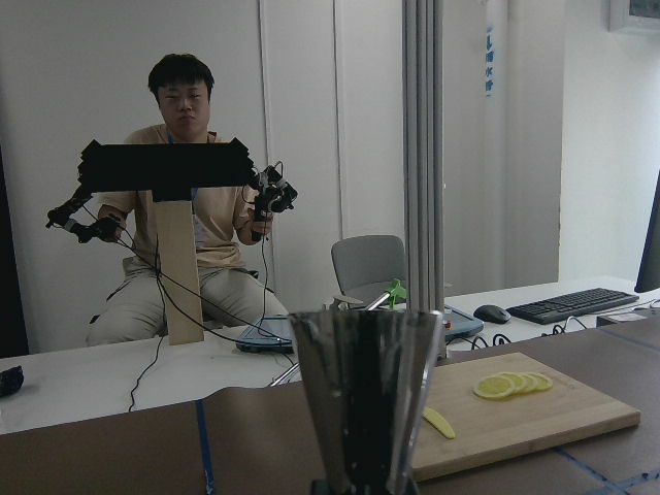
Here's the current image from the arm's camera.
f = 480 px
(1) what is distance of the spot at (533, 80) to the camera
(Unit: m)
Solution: 2.55 m
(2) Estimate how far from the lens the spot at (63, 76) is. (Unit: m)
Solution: 2.27 m
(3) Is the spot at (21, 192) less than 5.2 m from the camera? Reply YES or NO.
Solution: YES
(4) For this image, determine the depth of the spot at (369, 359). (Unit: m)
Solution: 0.13 m
